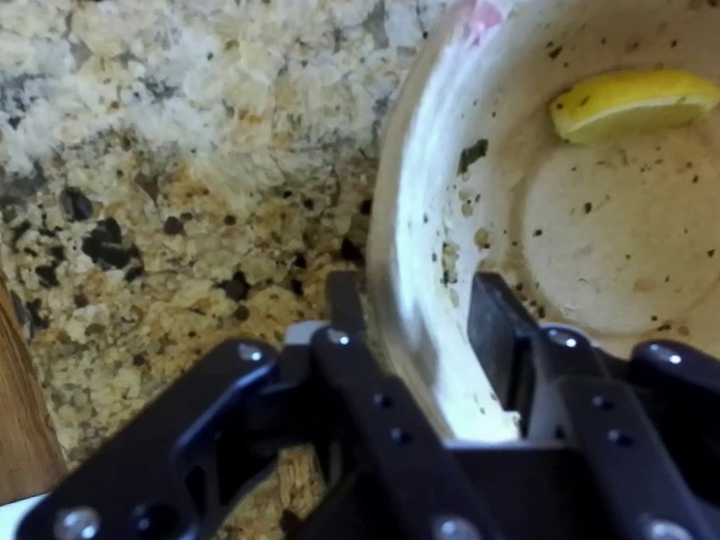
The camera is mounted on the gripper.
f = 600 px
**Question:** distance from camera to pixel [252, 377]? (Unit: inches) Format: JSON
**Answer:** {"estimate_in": 4.4}

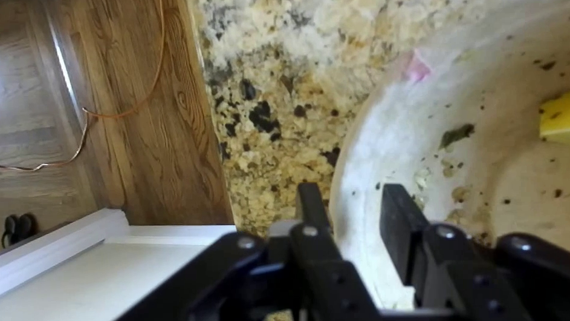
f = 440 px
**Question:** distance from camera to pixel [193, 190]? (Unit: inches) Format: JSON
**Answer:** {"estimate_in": 63.2}

